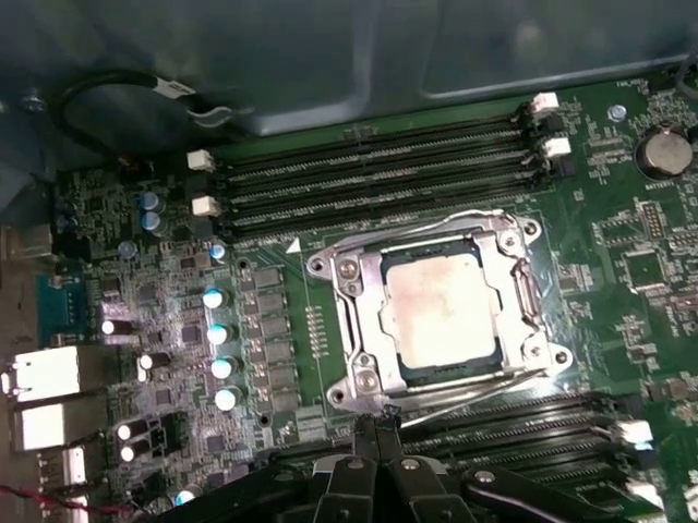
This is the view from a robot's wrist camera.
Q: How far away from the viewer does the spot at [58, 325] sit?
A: 178 millimeters.
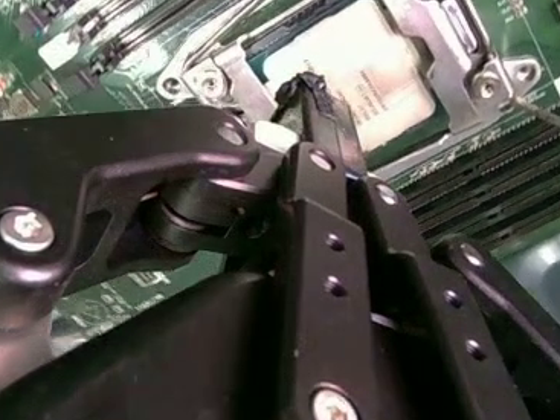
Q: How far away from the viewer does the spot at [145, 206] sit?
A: 112 millimeters.
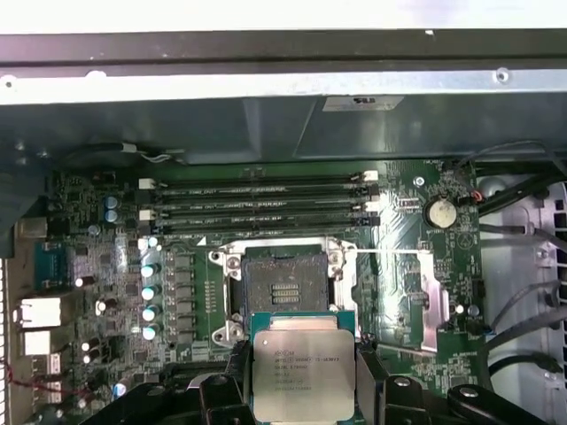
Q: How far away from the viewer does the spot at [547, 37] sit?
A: 101 millimeters.
